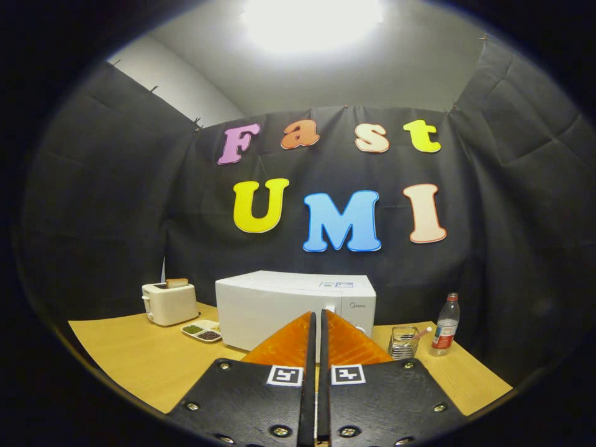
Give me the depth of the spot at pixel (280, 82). Roughly 1841 mm.
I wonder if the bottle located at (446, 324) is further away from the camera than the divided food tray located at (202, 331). no
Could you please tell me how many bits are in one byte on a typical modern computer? Eight bits
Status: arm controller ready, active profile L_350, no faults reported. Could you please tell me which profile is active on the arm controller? The active profile is L_350.
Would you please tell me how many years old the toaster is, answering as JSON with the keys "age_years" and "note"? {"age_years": null, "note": "The toaster's age can't be told from the photo."}
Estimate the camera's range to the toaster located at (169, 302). Its depth is about 576 mm.
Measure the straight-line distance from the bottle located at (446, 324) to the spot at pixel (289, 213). My estimate is 820 mm.
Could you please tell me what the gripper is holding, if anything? Nothing, it looks empty
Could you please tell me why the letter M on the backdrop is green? The letter M on the backdrop is actually blue, not green.
